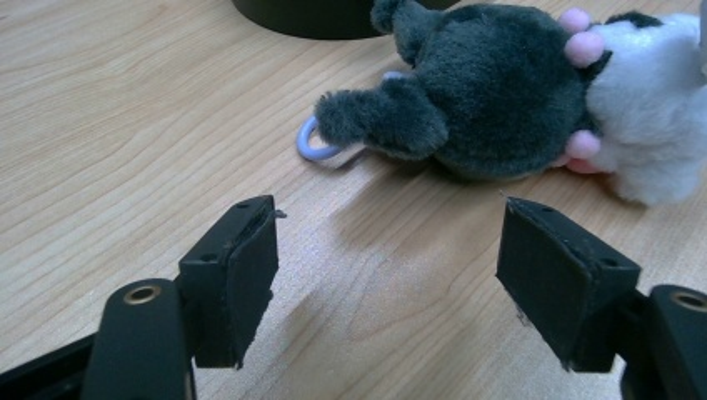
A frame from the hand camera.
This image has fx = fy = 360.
What distance is the point at (492, 315) from the camera at?
1: 73 mm
2: 113 mm
2
depth of the point at (354, 317)
1: 114 mm
2: 218 mm
1
Roughly how far is the point at (80, 195) from the point at (492, 315) in the actual scene?
1: 159 mm
2: 75 mm
3: 36 mm
1
which one closer to camera, the point at (562, 224) or the point at (80, 195)?
1: the point at (562, 224)
2: the point at (80, 195)
1
Pick the farther one: the point at (544, 309) or the point at (67, 215).
1: the point at (67, 215)
2: the point at (544, 309)
1
In three-dimensional space, how far apart are the point at (446, 54) and the point at (562, 224)?
1: 67 mm
2: 112 mm
3: 39 mm
1
Where along the depth axis is the point at (446, 54), counting from the camera?
1: 48 mm
2: 181 mm
3: 116 mm
4: 74 mm
3
